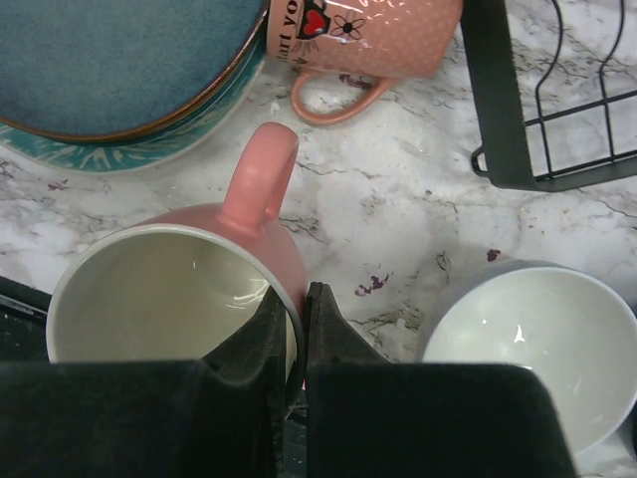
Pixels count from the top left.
distance camera the surface at (244, 350)
A. 0.039 meters
B. 0.084 meters
B
distance camera the surface at (381, 106)
A. 0.242 meters
B. 0.472 meters
A
Range to the surface at (92, 114)?
A. 0.199 meters
B. 0.385 meters
A
What is the depth value of the surface at (557, 335)?
A. 0.116 meters
B. 0.054 meters
C. 0.249 meters
C
What's the camera's distance to the surface at (401, 164)?
A. 0.126 meters
B. 0.491 meters
C. 0.969 meters
D. 0.249 meters
D
closest to cam between the surface at (478, 70) and the surface at (175, 174)?
A. the surface at (175, 174)
B. the surface at (478, 70)
B
